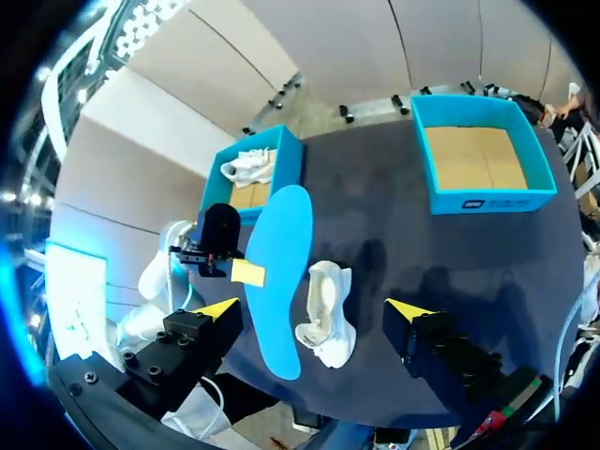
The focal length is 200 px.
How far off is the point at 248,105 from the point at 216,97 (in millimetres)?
455

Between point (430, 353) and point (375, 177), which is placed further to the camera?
point (375, 177)

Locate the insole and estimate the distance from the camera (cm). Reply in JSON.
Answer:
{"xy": [281, 272], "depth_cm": 20.0}

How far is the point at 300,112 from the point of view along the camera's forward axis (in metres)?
1.91

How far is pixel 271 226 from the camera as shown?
8.74 inches

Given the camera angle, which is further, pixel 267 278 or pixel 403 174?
pixel 403 174

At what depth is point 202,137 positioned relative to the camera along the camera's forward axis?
163.0cm

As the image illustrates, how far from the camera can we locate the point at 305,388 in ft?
1.58

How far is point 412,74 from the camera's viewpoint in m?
1.05

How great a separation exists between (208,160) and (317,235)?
165.2 centimetres

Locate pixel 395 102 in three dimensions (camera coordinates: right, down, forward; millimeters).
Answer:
(708, -1106, 1338)

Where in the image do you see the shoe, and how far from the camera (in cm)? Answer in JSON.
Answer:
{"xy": [323, 315], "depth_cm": 44.9}

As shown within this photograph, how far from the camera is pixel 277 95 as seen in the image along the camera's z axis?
2101mm

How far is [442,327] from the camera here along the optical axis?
0.07 metres

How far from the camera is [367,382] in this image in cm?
41.2

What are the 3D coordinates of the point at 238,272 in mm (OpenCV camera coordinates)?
(-84, 47, 210)

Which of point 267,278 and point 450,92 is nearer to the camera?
point 267,278

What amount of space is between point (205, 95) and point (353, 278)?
7.392 ft

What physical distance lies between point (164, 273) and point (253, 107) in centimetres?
239.8
